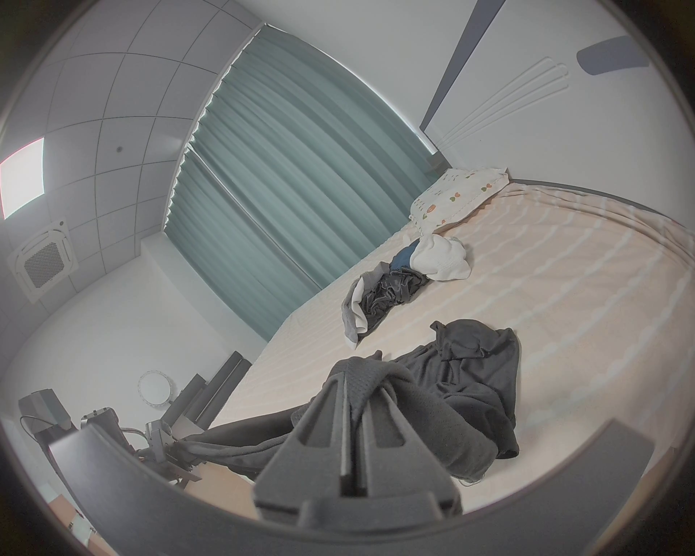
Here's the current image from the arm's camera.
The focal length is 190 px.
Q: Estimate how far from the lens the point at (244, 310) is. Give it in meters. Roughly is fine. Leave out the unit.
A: 2.7
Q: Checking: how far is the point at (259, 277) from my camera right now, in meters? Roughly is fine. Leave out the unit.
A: 2.3
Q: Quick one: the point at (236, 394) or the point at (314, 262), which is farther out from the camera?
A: point at (314, 262)
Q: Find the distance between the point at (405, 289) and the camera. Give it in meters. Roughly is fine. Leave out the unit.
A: 0.5
